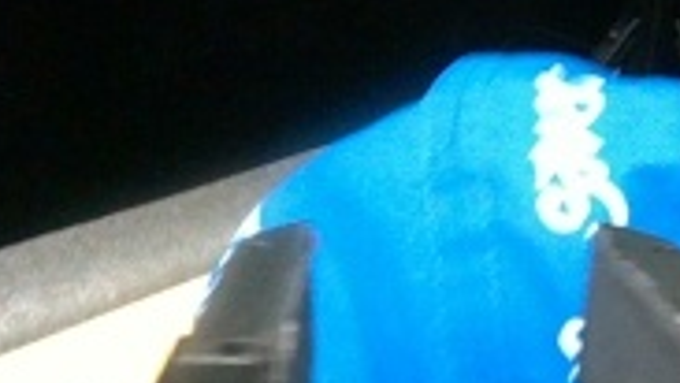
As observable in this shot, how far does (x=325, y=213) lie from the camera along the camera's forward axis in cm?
16.4

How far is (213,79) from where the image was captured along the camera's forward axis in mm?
1257

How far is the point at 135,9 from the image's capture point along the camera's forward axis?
3.772 ft

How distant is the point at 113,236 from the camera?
4.567 ft

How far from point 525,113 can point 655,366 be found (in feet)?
0.269

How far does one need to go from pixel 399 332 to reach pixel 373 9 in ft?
3.896

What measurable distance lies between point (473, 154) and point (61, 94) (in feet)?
3.665

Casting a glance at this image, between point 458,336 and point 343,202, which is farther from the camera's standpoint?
point 343,202

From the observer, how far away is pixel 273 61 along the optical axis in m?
1.279

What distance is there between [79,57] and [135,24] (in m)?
0.091

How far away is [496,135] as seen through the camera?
0.152 m

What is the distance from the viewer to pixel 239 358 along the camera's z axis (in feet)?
0.233

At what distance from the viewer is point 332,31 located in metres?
1.287

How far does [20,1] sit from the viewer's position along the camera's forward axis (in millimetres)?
1085

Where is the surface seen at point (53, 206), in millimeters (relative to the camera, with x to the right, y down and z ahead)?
(-444, 25, 1278)

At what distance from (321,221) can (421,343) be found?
36mm

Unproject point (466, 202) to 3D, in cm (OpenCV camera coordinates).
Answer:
(2.3, 0.2, 14.8)

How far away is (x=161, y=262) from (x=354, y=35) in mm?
477

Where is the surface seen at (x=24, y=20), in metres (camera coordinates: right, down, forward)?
(-0.416, -0.224, 1.102)
